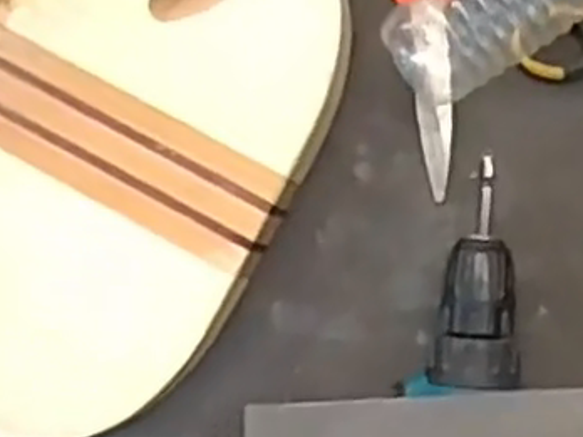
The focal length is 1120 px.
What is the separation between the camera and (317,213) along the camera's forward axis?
23.39 inches

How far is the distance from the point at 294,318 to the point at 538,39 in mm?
192

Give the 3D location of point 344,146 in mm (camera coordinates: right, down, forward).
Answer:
(28, -38, 593)

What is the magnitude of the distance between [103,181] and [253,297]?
0.10m

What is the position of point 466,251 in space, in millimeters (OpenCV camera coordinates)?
(85, 16, 539)

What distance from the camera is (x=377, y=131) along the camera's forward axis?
0.59m

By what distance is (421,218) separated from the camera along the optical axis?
58.3cm

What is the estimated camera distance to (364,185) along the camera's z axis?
59.0 cm

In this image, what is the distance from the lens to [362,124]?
1.942 ft

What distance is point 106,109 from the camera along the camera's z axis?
0.59 meters

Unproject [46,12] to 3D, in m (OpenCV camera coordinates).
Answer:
(-0.126, -0.108, 0.607)

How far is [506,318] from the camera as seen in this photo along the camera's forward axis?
53.4 cm

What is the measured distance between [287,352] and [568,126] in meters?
0.19

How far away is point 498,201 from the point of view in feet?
1.87

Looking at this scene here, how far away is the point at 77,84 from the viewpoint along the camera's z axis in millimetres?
594
